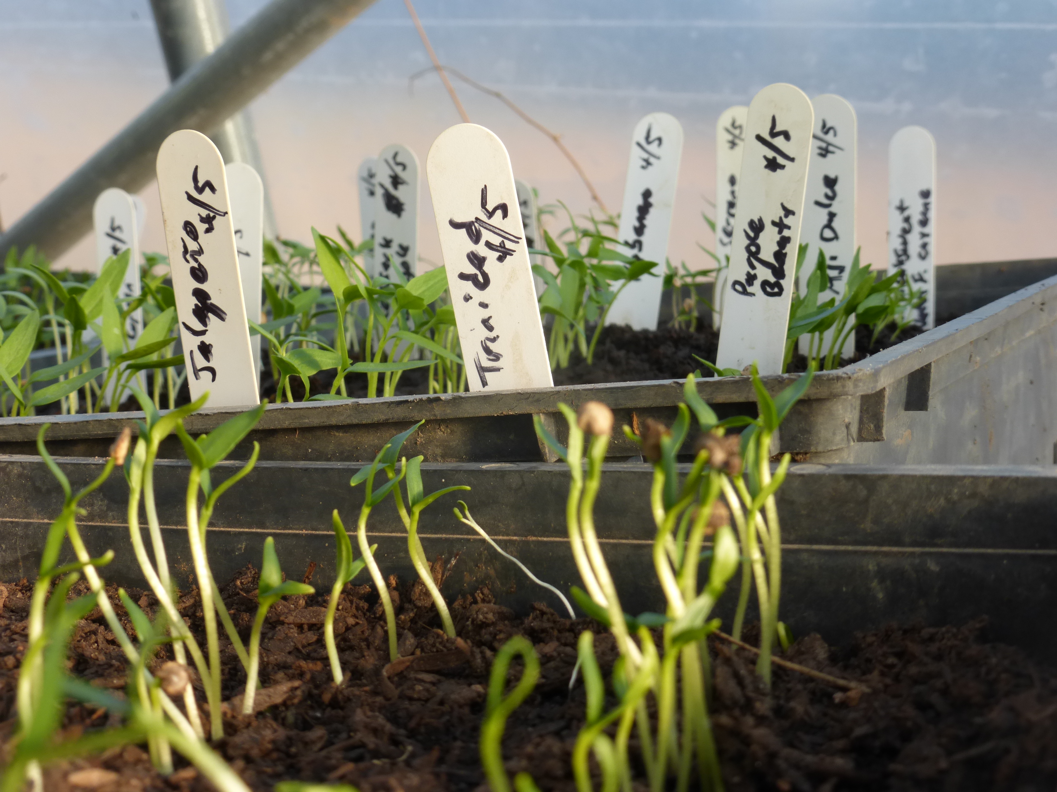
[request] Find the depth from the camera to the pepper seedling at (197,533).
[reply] 22.0 cm
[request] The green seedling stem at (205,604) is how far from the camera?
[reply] 21.9 cm
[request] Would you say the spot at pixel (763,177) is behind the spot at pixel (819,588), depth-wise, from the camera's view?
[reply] Yes
